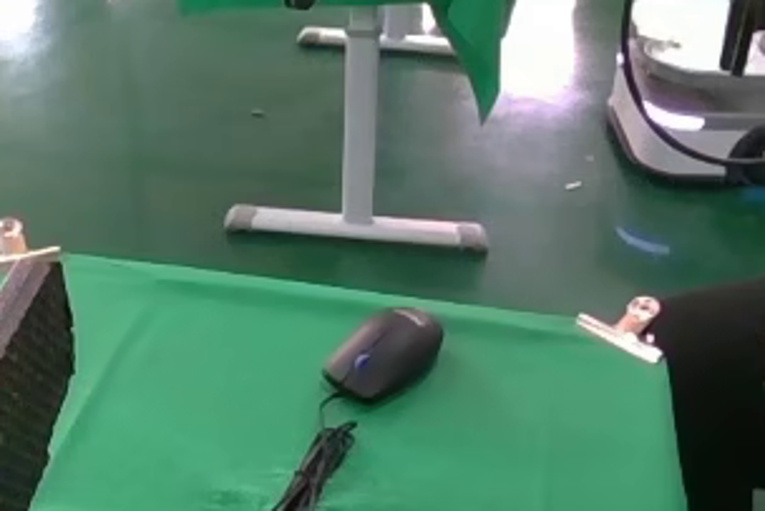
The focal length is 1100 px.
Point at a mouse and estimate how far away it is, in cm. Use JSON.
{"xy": [386, 351], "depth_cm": 84.0}
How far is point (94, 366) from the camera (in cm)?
84.3
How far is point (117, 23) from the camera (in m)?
3.116
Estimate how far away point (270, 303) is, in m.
0.923
